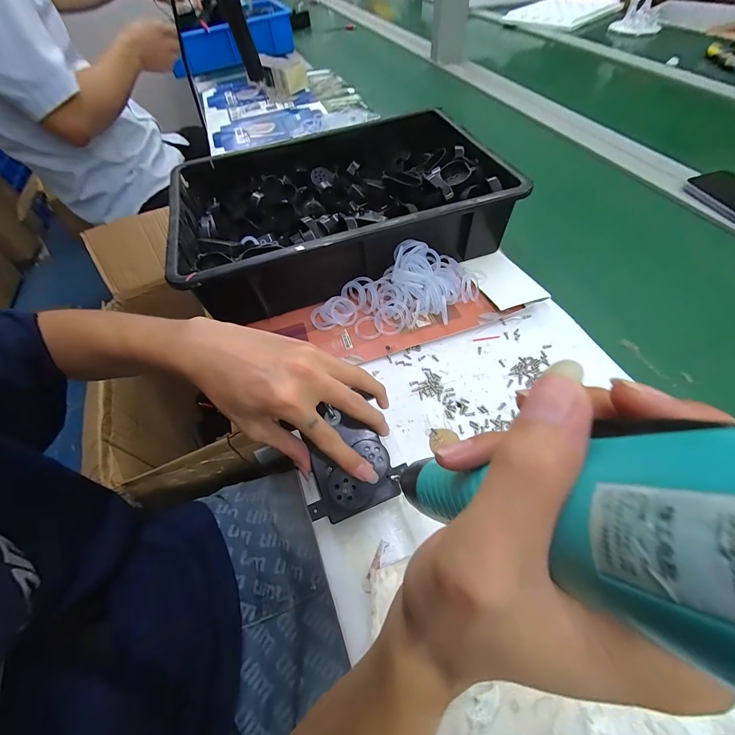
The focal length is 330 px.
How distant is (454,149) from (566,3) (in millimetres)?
1343

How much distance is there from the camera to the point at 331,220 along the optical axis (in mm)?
386

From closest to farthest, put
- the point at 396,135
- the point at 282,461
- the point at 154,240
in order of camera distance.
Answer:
the point at 396,135
the point at 282,461
the point at 154,240

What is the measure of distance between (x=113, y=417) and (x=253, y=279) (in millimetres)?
462

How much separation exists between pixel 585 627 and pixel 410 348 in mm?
296

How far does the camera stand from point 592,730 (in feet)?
0.647

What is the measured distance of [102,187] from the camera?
761 millimetres

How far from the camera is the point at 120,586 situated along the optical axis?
0.317 metres

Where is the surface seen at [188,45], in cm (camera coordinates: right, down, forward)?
(-52.2, -94.1, 95.4)

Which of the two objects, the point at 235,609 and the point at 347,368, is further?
the point at 235,609

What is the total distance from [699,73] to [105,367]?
132.2 cm

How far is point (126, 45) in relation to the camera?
677 millimetres

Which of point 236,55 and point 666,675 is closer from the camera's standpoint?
point 666,675

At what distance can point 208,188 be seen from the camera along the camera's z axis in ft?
1.617

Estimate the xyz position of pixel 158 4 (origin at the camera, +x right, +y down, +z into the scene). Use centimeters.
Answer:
(-63.2, -109.8, 98.8)

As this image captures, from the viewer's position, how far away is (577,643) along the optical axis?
8.1 centimetres

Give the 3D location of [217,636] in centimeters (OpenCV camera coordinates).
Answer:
(-17.0, 30.4, 36.9)

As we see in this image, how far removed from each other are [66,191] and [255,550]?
2.955 ft

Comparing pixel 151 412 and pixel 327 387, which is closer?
pixel 327 387

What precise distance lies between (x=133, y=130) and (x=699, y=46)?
4.999ft

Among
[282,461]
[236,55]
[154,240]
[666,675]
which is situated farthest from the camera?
[236,55]

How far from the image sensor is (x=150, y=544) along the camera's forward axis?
0.363 m

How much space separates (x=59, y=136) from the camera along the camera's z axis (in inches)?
25.50
